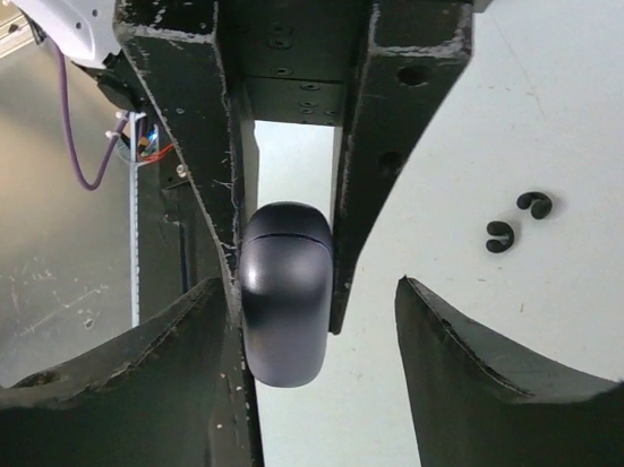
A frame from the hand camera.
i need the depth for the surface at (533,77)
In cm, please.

Close to 43.7 cm.

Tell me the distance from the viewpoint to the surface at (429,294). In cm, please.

Looks like 12.5 cm.

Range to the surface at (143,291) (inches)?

20.7 in from the camera.

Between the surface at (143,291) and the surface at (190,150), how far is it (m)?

Roughly 0.433 m.

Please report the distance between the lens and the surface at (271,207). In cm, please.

The camera is 14.0 cm from the surface at (271,207).

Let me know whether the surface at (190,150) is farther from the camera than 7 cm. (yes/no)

yes

